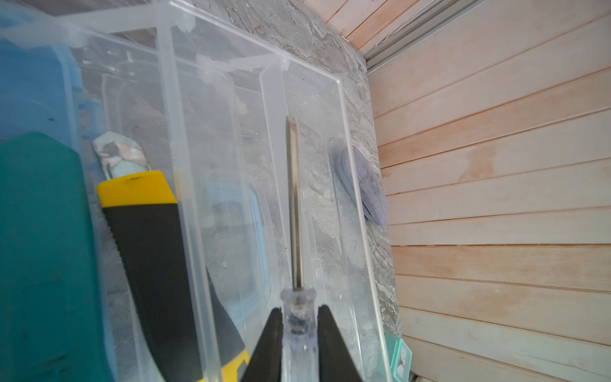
- the yellow-and-black knife at pixel (149, 238) horizontal side vs hand: left
- the yellow-and-black knife at pixel (149, 238) vertical displacement from fingertip boresight, wrist camera (mm; count up as positive): +23
- fingertips to the yellow-and-black knife at pixel (149, 238) along approach axis (mm): 26
